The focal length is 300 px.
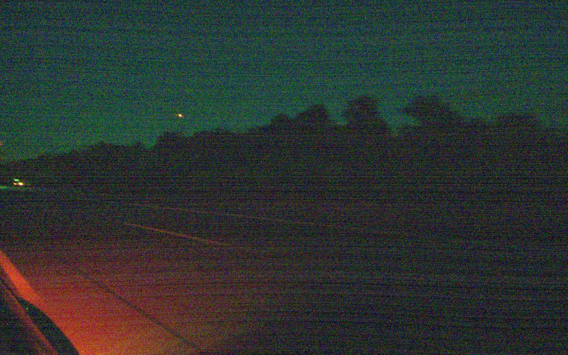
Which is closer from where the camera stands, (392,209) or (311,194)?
(392,209)

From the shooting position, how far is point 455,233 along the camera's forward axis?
24.9 ft

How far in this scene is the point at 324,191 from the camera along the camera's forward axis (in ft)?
38.6

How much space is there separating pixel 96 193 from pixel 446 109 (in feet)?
220

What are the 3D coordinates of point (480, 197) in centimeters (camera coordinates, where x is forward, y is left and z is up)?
(780, -531, -54)

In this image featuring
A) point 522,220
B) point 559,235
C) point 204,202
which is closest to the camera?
point 559,235

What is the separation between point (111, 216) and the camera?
12.7 meters

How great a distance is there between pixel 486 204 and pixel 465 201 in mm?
457

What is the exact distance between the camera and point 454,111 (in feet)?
216

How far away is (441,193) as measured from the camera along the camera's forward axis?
8351 mm

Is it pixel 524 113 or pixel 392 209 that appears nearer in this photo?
pixel 392 209

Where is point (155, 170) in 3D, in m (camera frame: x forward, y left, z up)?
(64.89, 27.31, 1.29)

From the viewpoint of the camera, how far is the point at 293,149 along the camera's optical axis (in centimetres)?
7225

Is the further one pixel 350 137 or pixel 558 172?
pixel 350 137

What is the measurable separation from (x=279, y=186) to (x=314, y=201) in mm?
1907

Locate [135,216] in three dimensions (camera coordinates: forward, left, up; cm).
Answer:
(1249, 612, -165)

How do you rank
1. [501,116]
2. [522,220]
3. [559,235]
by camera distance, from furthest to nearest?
1. [501,116]
2. [522,220]
3. [559,235]

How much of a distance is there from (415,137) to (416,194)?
228ft

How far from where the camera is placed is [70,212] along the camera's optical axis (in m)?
15.0

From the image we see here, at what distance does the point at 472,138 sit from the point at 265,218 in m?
69.1

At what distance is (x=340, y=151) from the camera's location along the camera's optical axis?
232ft

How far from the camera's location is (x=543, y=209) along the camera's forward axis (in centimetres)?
685

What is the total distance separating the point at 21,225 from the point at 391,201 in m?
12.6
